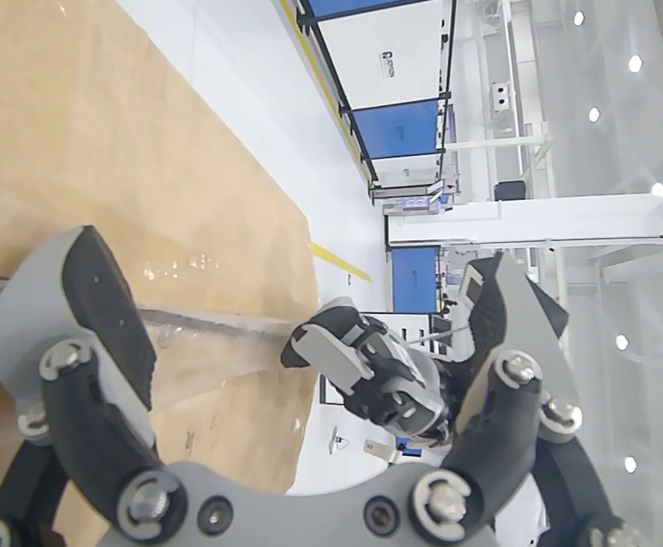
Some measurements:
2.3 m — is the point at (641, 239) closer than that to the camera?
No
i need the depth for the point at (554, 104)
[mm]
5771
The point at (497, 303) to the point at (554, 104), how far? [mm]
6967
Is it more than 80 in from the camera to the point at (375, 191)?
Yes
